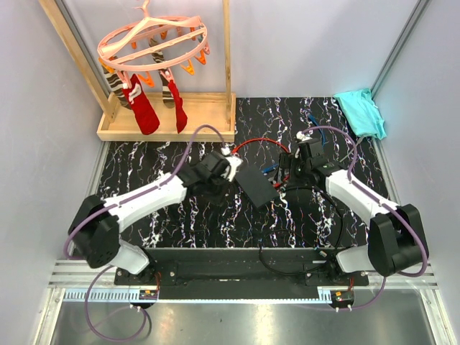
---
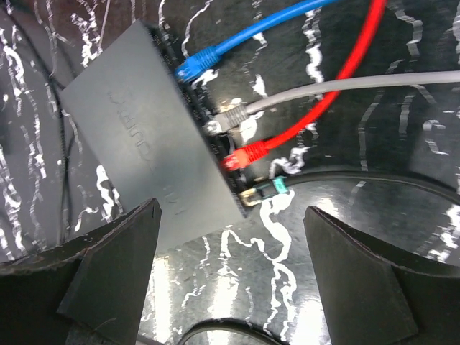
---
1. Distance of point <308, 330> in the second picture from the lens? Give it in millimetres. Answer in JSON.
{"value_mm": 242}
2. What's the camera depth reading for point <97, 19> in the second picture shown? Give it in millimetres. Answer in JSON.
{"value_mm": 229}
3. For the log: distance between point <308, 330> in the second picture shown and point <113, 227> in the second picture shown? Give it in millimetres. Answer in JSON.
{"value_mm": 209}
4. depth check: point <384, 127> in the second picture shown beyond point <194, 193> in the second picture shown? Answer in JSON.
{"value": false}
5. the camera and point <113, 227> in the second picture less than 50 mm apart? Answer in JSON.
{"value": false}
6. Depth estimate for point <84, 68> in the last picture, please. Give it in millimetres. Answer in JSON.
{"value_mm": 248}
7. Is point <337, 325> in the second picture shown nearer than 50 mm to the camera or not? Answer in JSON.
{"value": false}
